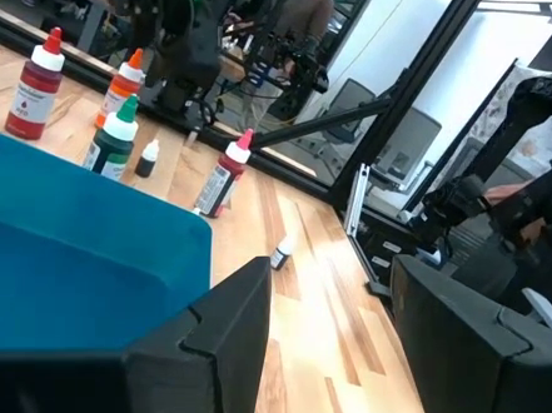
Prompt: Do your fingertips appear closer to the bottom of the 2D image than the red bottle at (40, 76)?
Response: Yes.

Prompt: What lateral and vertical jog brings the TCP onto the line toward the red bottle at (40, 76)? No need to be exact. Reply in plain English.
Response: Go 11 in left and 2 in up.

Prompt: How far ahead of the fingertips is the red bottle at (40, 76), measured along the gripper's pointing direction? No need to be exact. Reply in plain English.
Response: 13 in.

